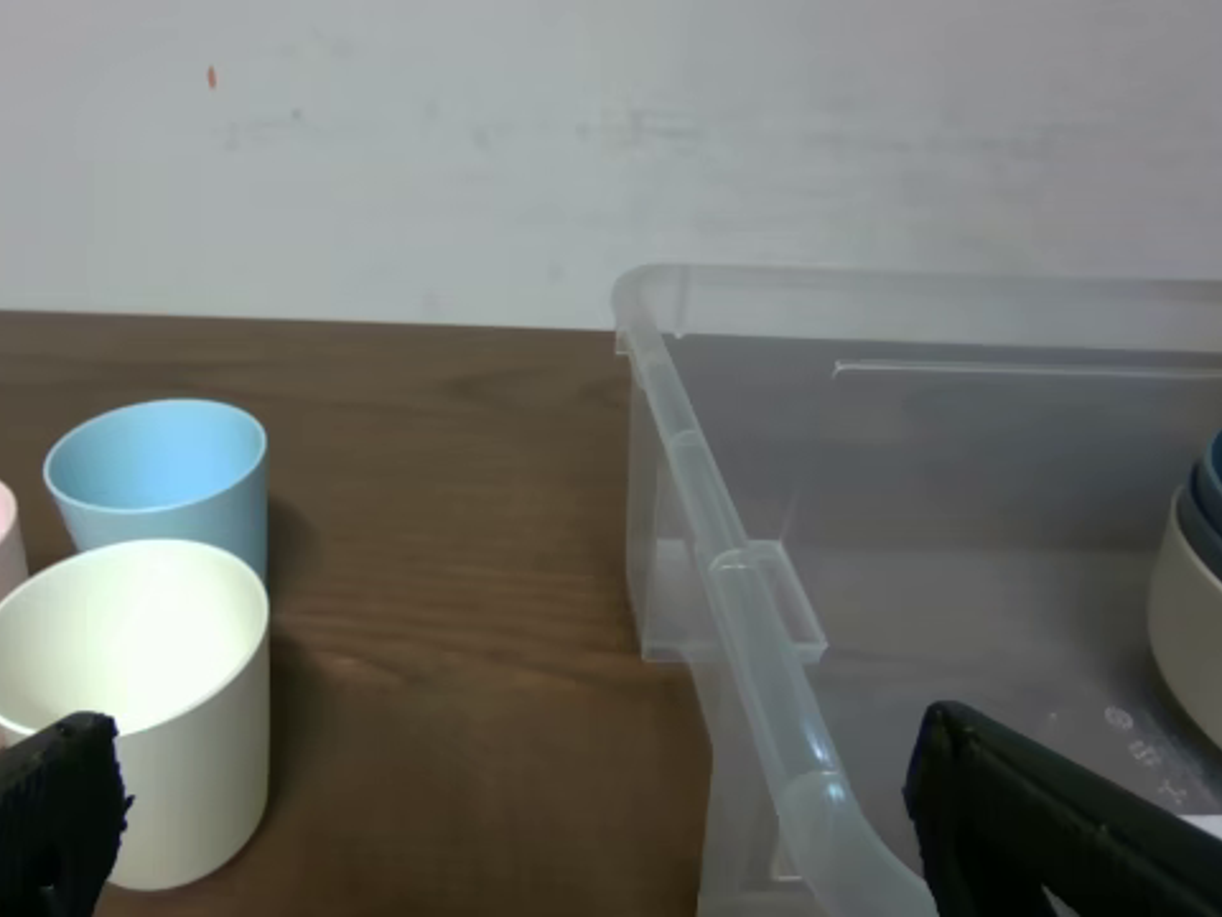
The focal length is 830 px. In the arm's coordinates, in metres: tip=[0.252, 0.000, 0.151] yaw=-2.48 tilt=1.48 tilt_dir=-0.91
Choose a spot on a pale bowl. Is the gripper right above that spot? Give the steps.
Pale bowl: at (1215, 650)
Spot straight below the gripper: below the picture
Error right in the picture ≈ 0.246 m
Error up in the picture ≈ 0.137 m
Picture right, in the arm's axes = (cos(yaw), sin(yaw)) = (cos(-2.48), sin(-2.48)) = (-0.789, -0.614)
Picture up, in the arm's axes = (-sin(yaw), cos(yaw)) = (0.614, -0.789)
Move = error right × picture right + error up × picture up = 0.246 × (-0.789, -0.614) + 0.137 × (0.614, -0.789) = (-0.110, -0.259) m
New position = tip + move = (0.252, 0.000) + (-0.110, -0.259) = (0.142, -0.259) m
Distance to move = √((-0.110)² + (-0.259)²) = 0.281 m
Lined up (within 0.02 m)? 0.281 ≥ 0.02, so no
